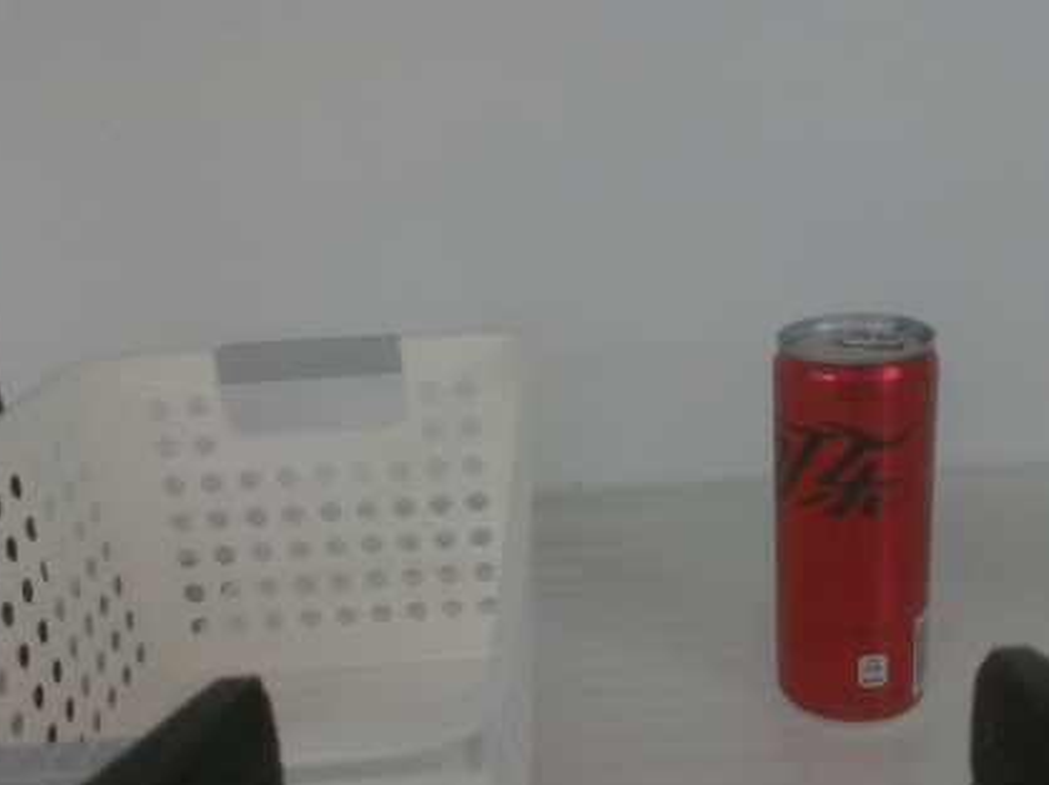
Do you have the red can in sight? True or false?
True.
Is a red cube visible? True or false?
False.
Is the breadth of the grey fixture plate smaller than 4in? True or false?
Not in frame.
